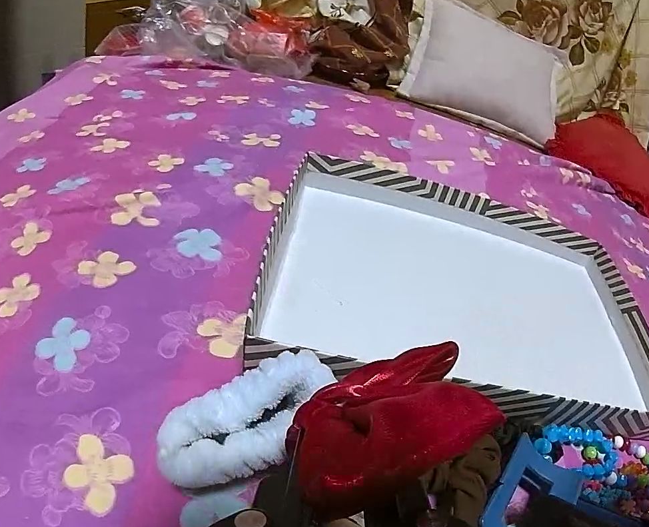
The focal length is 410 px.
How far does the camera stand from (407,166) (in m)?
0.46

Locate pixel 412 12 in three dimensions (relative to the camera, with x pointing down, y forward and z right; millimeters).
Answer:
(-658, 897, 210)

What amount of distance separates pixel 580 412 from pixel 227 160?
387 mm

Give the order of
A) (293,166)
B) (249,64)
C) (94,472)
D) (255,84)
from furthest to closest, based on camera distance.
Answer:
(249,64)
(255,84)
(293,166)
(94,472)

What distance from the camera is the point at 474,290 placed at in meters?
0.32

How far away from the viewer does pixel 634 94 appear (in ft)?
2.77

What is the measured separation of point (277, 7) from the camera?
88.7 cm

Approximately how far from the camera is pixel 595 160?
74.4 centimetres

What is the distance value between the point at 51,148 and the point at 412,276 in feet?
1.43

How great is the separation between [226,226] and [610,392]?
0.34 m

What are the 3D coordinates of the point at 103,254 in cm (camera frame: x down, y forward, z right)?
(-1.3, 27.9, -16.6)

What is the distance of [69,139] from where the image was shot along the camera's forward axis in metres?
0.42

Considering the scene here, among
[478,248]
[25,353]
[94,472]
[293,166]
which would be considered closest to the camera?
[94,472]

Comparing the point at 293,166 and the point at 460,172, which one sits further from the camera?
the point at 460,172

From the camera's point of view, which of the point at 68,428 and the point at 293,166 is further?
the point at 293,166

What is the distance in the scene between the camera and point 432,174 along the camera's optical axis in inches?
18.04

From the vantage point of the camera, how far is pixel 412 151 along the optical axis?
533mm

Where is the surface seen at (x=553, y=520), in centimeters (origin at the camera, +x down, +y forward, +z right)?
(11.7, 14.3, 10.9)

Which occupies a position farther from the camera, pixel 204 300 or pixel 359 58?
pixel 359 58

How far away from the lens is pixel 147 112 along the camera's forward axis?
0.49 metres

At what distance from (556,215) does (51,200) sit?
59.3 centimetres

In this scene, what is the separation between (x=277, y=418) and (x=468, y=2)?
1.16 metres

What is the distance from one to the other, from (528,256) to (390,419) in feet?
1.16
